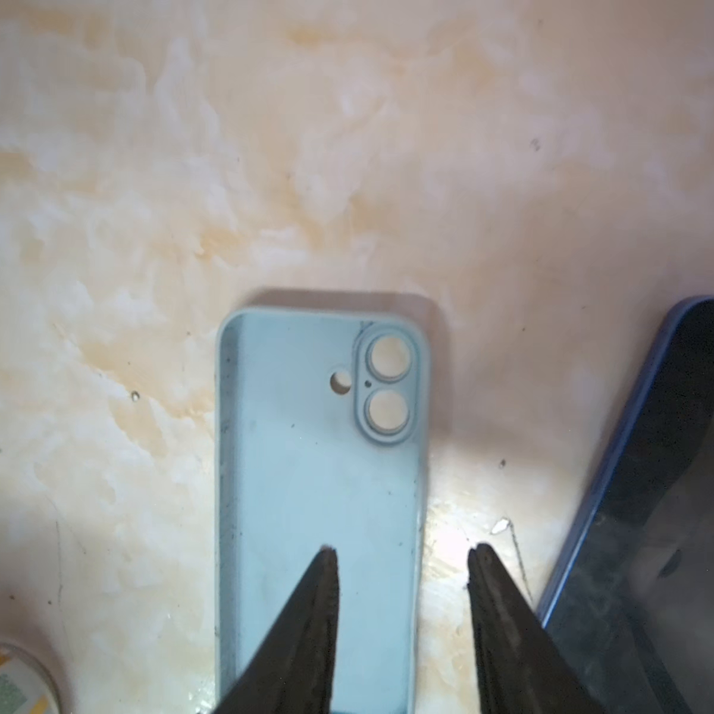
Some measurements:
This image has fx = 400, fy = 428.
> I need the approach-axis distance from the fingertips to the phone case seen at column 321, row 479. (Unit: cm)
The approach-axis offset between the TCP and the phone case seen at column 321, row 479 is 4.8 centimeters.
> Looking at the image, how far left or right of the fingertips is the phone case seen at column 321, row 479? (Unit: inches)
Centering the tool tip on the phone case seen at column 321, row 479 calls for a sideways translation of 1.2 inches left.
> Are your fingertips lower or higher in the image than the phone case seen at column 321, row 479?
In the image, the fingertips appear lower than the phone case seen at column 321, row 479.
